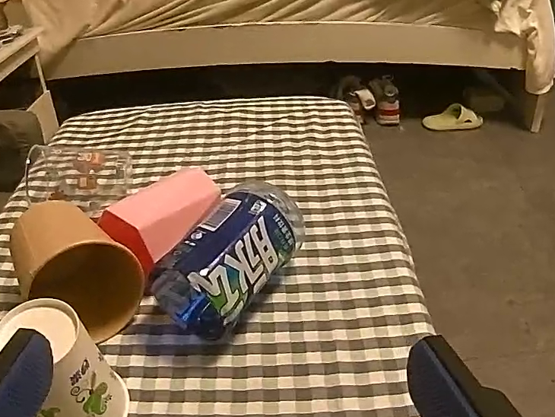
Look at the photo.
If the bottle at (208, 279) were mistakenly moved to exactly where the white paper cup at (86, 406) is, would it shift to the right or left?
left

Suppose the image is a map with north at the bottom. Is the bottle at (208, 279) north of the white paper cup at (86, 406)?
no

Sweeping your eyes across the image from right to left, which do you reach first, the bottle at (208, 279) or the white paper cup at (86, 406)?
the bottle

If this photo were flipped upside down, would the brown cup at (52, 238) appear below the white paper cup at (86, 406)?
yes

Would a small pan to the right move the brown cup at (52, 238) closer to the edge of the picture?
yes

